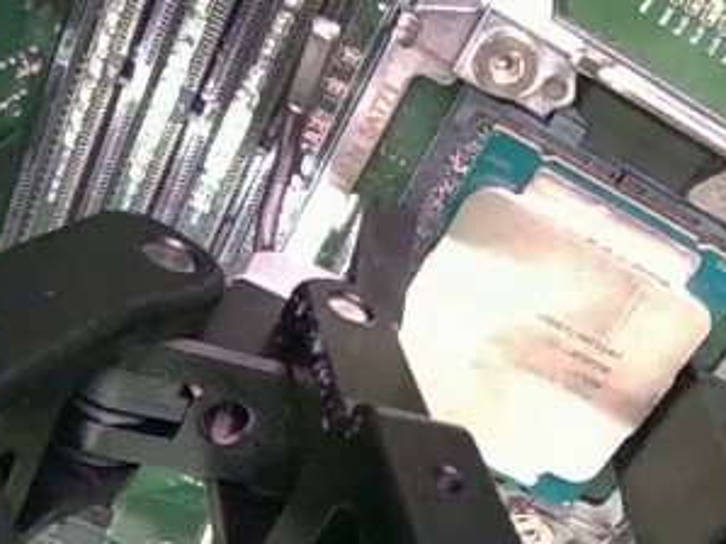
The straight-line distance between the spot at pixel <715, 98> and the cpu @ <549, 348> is 4 centimetres.
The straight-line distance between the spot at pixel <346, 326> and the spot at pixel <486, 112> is 4 centimetres.
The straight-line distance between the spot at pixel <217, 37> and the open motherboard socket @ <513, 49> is 4 centimetres.
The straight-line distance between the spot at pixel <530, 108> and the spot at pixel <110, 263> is 6 centimetres.
